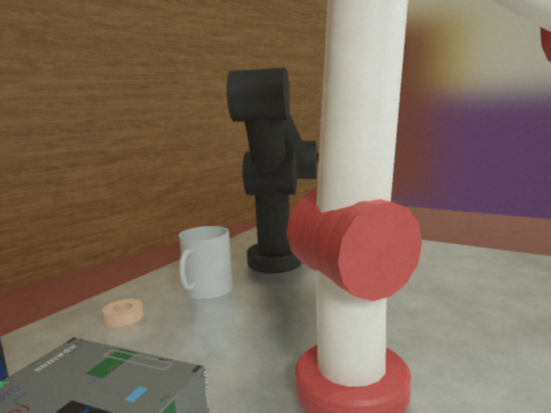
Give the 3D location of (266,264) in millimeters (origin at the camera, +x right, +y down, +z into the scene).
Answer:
(-18, 119, 930)

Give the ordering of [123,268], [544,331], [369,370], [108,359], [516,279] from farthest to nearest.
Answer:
[123,268]
[516,279]
[544,331]
[108,359]
[369,370]

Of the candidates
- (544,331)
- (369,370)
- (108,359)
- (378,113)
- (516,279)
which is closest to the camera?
(378,113)

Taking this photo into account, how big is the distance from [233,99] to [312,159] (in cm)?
32.0

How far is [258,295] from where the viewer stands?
0.833 m

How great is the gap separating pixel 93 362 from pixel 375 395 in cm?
32.2

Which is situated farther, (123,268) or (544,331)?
(123,268)

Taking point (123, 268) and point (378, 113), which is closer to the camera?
point (378, 113)

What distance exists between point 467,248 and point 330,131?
70.7 centimetres

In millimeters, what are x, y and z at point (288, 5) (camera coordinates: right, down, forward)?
(139, -2095, 4751)

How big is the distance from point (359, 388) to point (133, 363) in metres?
0.258

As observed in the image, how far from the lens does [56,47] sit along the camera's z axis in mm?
3226

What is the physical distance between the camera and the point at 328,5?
45.6 cm

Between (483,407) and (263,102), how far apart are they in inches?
21.71

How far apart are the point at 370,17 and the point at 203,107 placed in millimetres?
3887

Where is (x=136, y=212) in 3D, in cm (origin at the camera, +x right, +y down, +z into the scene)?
(-116.9, 5.4, 383.1)

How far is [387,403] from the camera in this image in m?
0.482

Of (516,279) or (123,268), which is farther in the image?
(123,268)

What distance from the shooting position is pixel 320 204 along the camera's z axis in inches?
19.04

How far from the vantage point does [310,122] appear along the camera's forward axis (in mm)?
5225

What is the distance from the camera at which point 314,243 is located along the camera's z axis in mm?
476

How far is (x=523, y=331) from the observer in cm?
66.7

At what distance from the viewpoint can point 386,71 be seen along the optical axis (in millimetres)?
438
